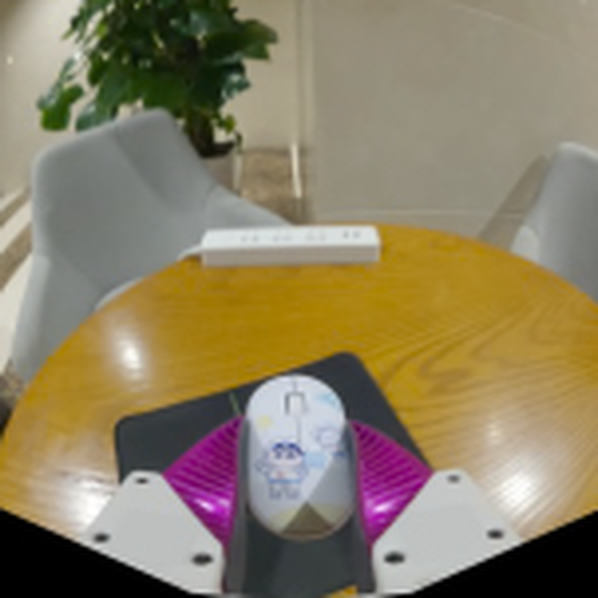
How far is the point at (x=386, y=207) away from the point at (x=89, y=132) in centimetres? 90.6 centimeters
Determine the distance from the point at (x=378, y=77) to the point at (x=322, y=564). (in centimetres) 89.2 centimeters
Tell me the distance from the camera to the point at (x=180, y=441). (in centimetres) 26.9 centimeters
